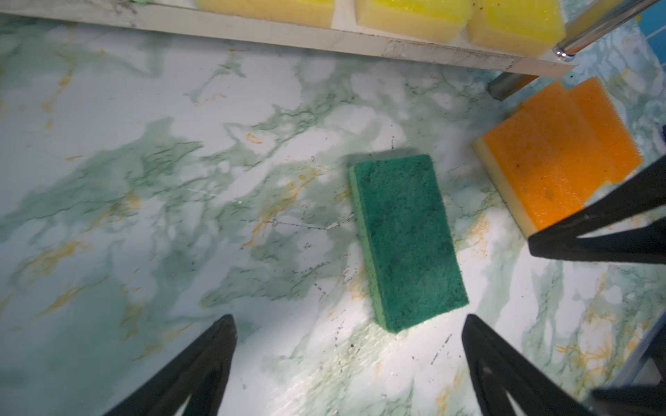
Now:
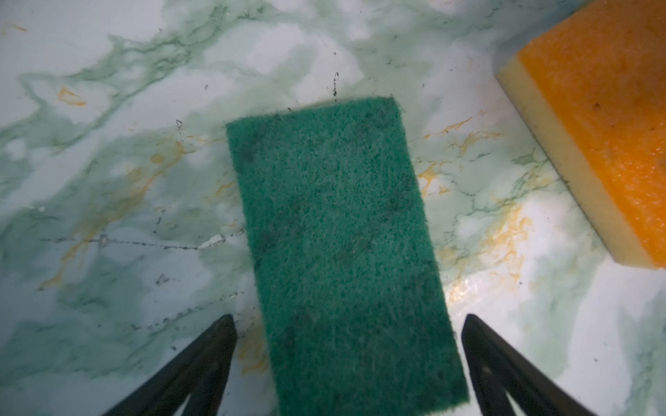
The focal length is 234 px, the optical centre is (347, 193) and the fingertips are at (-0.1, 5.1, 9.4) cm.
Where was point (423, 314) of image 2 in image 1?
[447, 261]
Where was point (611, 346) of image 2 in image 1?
[529, 289]
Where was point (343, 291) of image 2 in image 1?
[412, 248]
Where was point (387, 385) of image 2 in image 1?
[433, 295]
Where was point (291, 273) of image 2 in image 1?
[389, 238]
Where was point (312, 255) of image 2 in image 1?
[398, 230]
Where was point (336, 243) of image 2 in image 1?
[408, 225]
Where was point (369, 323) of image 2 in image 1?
[424, 265]
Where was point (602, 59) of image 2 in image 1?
[519, 143]
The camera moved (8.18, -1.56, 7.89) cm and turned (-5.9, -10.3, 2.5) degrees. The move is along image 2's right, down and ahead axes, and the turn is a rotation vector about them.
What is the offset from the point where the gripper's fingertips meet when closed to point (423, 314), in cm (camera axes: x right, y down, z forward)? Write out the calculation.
In image 1: (447, 261)
Lens distortion: small
Corrected for the turn = (447, 261) rotated by (5.9, 10.3, -2.5) degrees = (501, 235)
Disparity in y = 235 - 314 = -79 px
Pixels from centre = 235 - 193 = 42 px
Depth = (focal length * move down - pixels from centre * move ahead) / disparity = (234 * (-1.56) - 42 * 7.89) / (-79) = (-365.04 - 331.38) / (-79) = -696.42 / (-79) = 8.8 cm
Right of the camera ≈ 2.9 cm
Down from the camera ≈ 4.3 cm
From the fingertips = (right, down, depth) - fingertips = (2.9, 4.3, 8.8) - (-0.1, 5.1, 9.4) = (3.0, -0.8, -0.6) cm
Between the fingers? maybe
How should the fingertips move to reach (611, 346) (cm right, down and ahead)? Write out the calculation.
In image 1: (529, 289)
Lens distortion: small
Corrected for the turn = (529, 289) rotated by (5.9, 10.3, -2.5) degrees = (603, 266)
Disparity in y = 266 - 346 = -80 px
Pixels from centre = 266 - 193 = 73 px
Depth = (focal length * move down - pixels from centre * move ahead) / disparity = (234 * (-1.56) - 73 * 7.89) / (-80) = (-365.04 - 575.97) / (-80) = -941.01 / (-80) = 11.8 cm
Right of the camera ≈ 13.3 cm
Down from the camera ≈ 7.3 cm
From the fingertips = (right, down, depth) - fingertips = (13.3, 7.3, 11.8) - (-0.1, 5.1, 9.4) = (13.4, 2.2, 2.4) cm
Between the fingers? no
